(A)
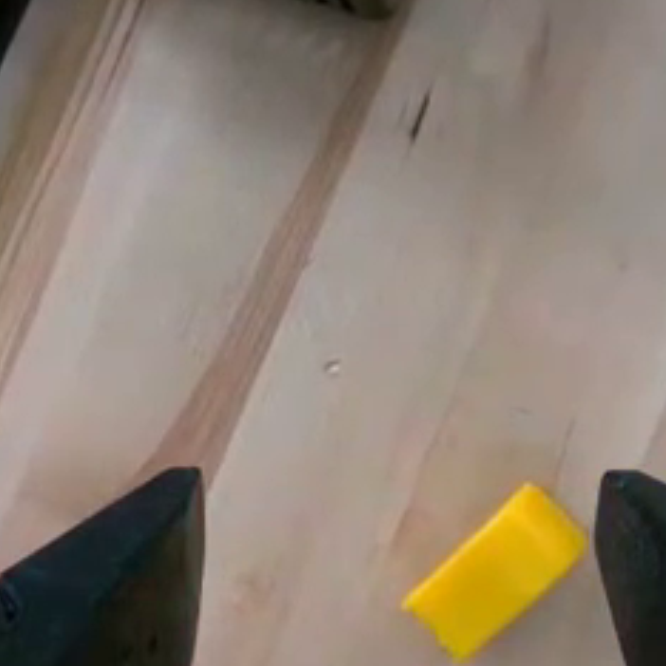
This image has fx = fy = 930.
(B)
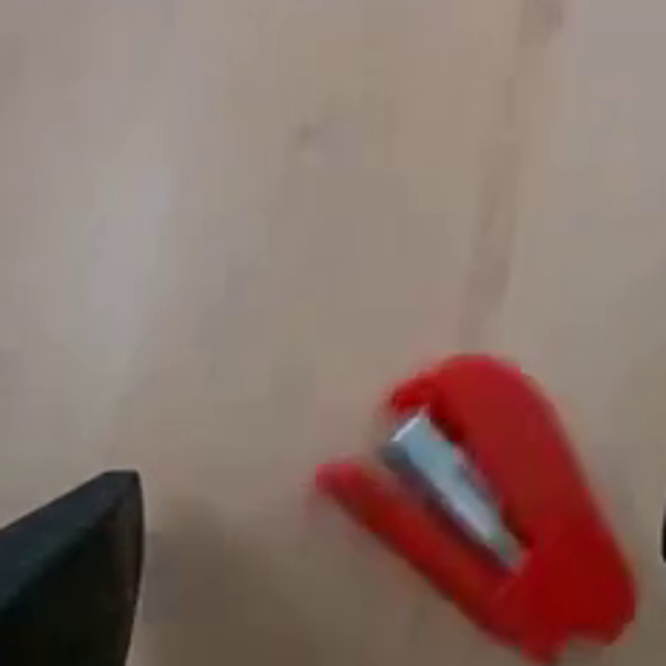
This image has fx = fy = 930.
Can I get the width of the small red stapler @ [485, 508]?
approximately 2.5 centimetres
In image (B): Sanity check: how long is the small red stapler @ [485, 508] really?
approximately 4.2 centimetres
